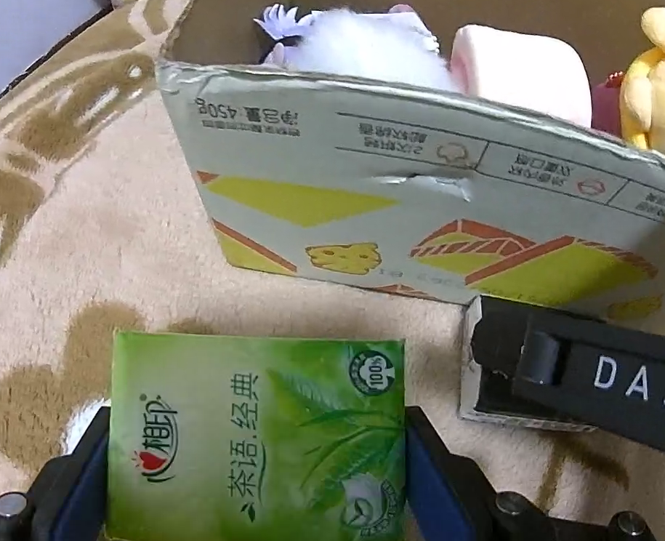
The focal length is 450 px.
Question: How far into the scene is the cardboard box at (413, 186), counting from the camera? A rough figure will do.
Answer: About 12 centimetres.

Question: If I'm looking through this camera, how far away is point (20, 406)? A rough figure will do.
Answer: Estimated at 15 centimetres.

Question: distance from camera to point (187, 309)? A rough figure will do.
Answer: It's about 18 centimetres away.

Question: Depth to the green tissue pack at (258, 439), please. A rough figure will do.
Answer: 9 centimetres from the camera.

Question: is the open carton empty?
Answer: No, there are things in it.

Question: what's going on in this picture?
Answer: A gripper has its jaws around a green pack on a fuzzy beige and brown blanket, next to an open carton with plush-looking items inside.

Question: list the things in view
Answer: A green tissue pack, an open printed cardboard box with soft toys or similar items in it, a small black and white box, a patterned beige blanket and black gripper parts.

